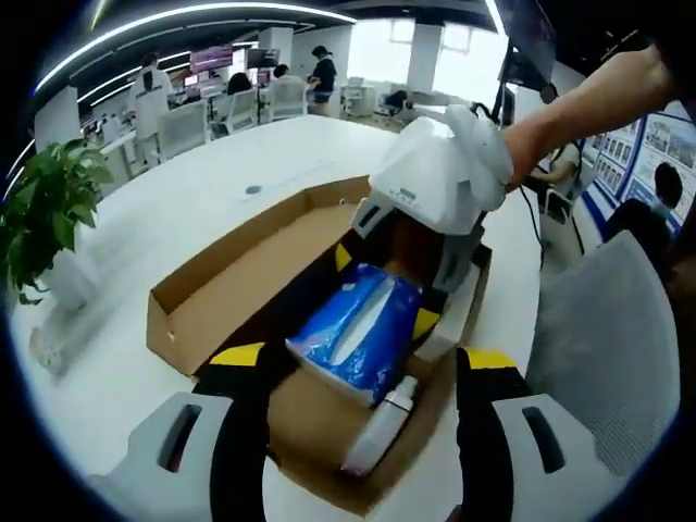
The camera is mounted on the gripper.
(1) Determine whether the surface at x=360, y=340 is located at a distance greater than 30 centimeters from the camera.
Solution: No
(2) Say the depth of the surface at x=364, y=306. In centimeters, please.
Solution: 21.4
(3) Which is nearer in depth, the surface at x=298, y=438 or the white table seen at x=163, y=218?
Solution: surface at x=298, y=438
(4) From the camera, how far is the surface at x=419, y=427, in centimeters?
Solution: 13.8
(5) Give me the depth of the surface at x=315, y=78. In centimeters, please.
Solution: 246.3
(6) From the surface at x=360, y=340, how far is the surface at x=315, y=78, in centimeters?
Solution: 340.3
